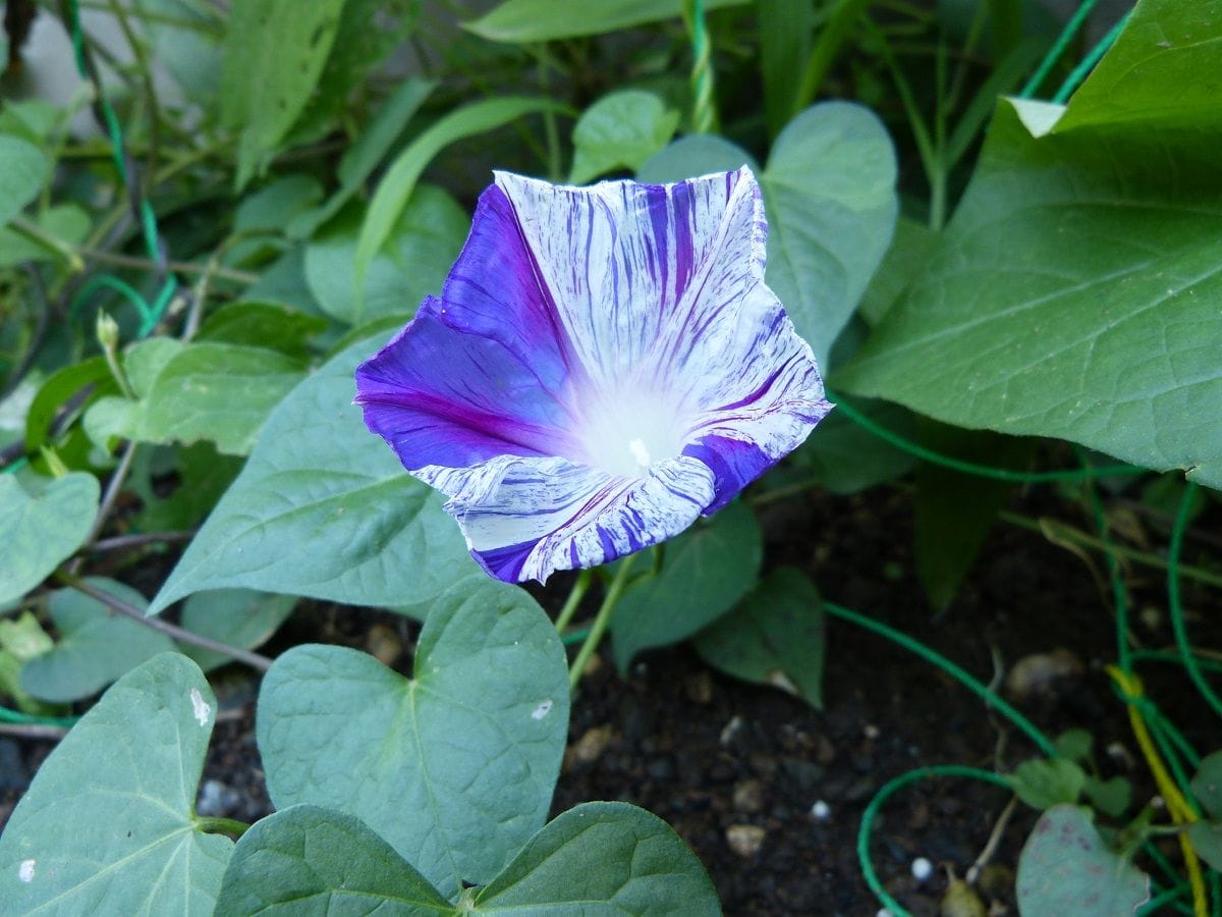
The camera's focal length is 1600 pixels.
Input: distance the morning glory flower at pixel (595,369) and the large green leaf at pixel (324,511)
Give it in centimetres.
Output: 5.3
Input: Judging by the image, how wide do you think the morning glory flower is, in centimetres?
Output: 6.1
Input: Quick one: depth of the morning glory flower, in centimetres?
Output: 25.6
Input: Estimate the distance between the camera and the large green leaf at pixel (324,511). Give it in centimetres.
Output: 26.8
